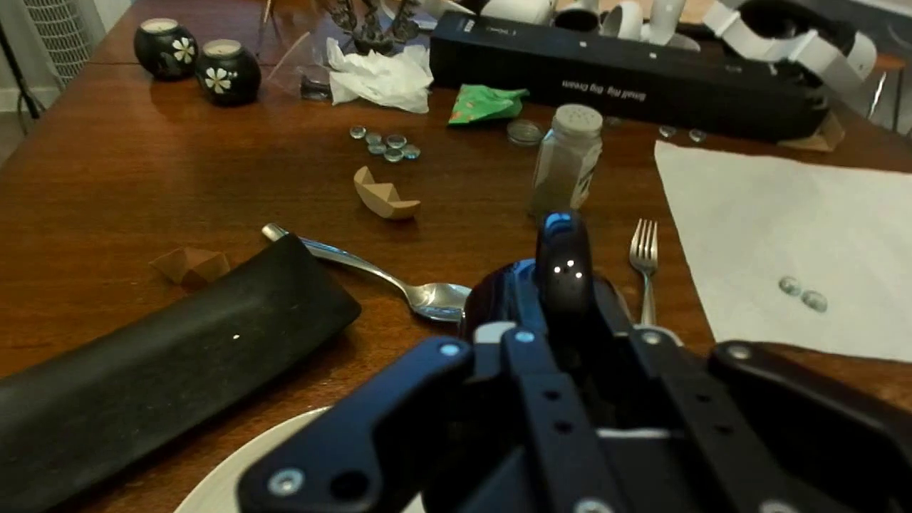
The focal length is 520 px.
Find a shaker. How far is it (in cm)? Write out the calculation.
Pixel: (569, 160)
Endpoints: (538, 155), (593, 172)
Apparent span = sqrt((593 - 538)^2 + (172 - 155)^2) = 58 px
Physical span: about 5.1 cm
Depth = focal length * physical span / apparent span = 520 * 5.1 / 58 = 45.7 cm
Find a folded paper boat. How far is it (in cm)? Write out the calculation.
Pixel: (385, 199)
Endpoints: (353, 179), (413, 217)
Apparent span = sqrt((413 - 353)^2 + (217 - 179)^2) = 71 px
Physical span: about 6.5 cm
Depth = focal length * physical span / apparent span = 520 * 6.5 / 71 = 47.6 cm
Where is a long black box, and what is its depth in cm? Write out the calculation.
Pixel: (613, 83)
Endpoints: (430, 43), (827, 114)
Apparent span = sqrt((827 - 430)^2 + (114 - 43)^2) = 403 px
Physical span: about 47.4 cm
Depth = focal length * physical span / apparent span = 520 * 47.4 / 403 = 61.2 cm
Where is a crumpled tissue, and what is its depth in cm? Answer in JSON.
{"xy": [381, 78], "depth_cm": 61.8}
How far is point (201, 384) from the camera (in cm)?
33.4
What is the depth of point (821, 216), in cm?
53.6
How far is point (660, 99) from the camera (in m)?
0.62
